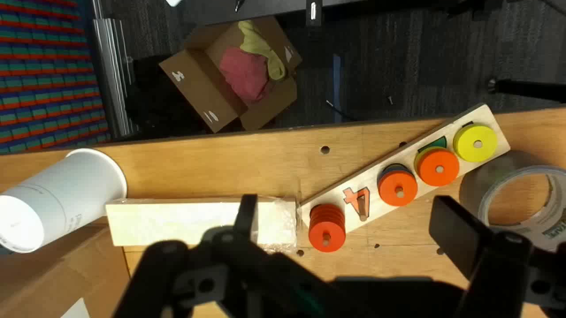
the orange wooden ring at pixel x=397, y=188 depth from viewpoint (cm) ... 31
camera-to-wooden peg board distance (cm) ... 34
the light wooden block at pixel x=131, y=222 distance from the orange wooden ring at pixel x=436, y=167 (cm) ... 33
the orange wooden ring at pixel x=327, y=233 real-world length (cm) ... 5
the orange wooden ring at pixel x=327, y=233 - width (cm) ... 3
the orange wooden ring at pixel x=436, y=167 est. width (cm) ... 4
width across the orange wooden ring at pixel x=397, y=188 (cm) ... 4
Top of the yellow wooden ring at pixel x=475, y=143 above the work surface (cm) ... 3
